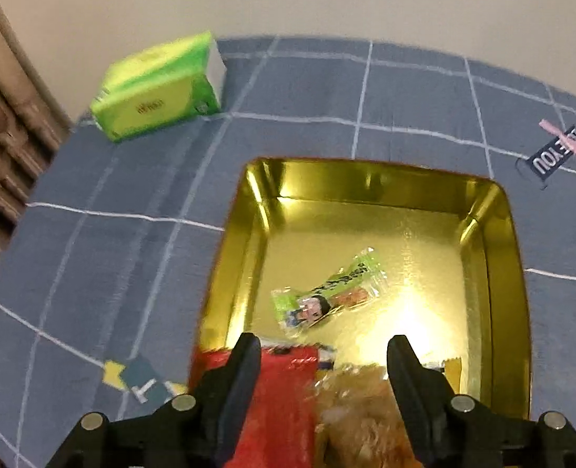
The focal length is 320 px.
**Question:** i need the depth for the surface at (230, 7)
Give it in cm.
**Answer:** 36.7 centimeters

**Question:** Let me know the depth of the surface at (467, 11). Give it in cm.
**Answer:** 28.3 centimeters

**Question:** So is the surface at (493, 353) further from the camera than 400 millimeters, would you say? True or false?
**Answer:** false

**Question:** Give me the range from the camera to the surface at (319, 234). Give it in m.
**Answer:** 0.231 meters

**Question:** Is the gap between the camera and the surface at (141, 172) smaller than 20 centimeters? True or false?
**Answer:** false

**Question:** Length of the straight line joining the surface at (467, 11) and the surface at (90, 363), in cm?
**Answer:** 53.4 centimeters

